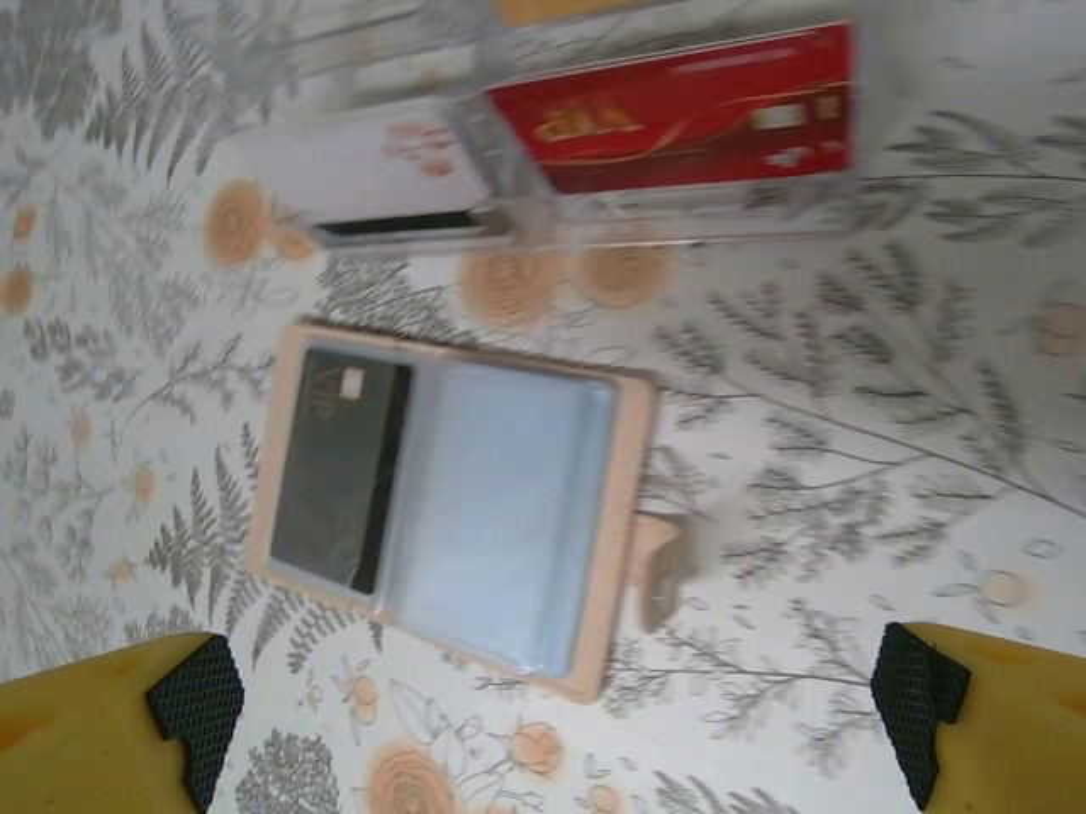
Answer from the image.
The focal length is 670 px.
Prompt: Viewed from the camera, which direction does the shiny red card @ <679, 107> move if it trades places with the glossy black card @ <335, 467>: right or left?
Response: left

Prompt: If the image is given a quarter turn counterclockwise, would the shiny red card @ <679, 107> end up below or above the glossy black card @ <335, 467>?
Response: above

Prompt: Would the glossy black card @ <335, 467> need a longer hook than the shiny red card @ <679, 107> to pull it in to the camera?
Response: yes

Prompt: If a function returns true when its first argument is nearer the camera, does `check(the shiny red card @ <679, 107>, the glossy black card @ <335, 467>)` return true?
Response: yes

